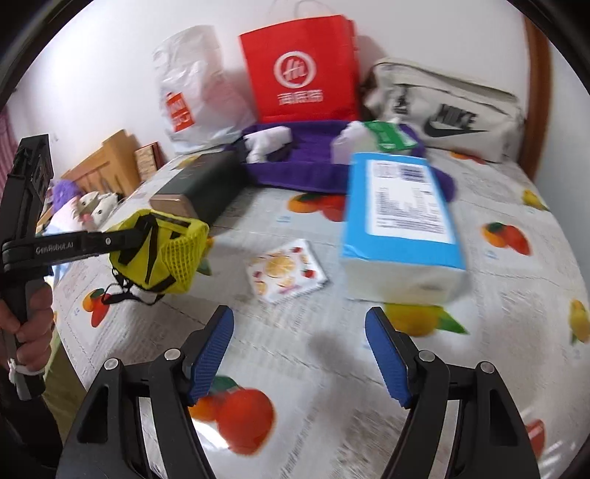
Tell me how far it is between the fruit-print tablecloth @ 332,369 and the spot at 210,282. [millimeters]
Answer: Looks like 146 mm.
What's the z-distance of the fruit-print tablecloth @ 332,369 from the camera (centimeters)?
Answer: It's about 14.7 cm away.
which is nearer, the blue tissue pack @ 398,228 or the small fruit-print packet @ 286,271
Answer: The blue tissue pack sits closer.
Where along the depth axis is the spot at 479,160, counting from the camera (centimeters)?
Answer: Looks like 32.6 cm.
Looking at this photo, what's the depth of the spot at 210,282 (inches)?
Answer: That's 8.6 in.
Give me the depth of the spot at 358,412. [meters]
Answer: It's roughly 0.121 m from the lens.
